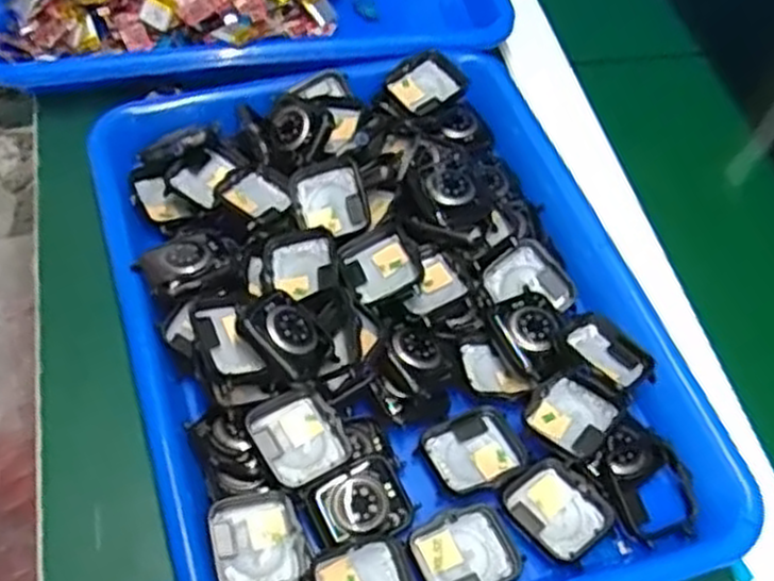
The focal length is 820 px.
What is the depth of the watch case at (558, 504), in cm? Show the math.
Edges: (522, 473), (595, 545)
Actual size ≈ 4.5 cm
Size in the image = √((595 - 522)² + (545 - 473)²) = 103 px
Depth = focal length × actual size / size in the image = 820 × 4.5 / 103 = 35.8 cm
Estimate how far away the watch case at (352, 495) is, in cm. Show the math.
Edges: (314, 523), (401, 483)
Actual size ≈ 4.1 cm
Size in the image = √((401 - 314)² + (523 - 483)²) = 96 px
Depth = focal length × actual size / size in the image = 820 × 4.1 / 96 = 35.0 cm
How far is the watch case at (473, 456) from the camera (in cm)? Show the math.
Edges: (437, 477), (511, 430)
Actual size ≈ 4.0 cm
Size in the image = √((511 - 437)² + (477 - 430)²) = 88 px
Depth = focal length × actual size / size in the image = 820 × 4.0 / 88 = 37.3 cm
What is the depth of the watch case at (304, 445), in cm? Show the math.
Edges: (276, 397), (323, 475)
Actual size ≈ 4.0 cm
Size in the image = √((323 - 276)² + (475 - 397)²) = 91 px
Depth = focal length × actual size / size in the image = 820 × 4.0 / 91 = 36.0 cm
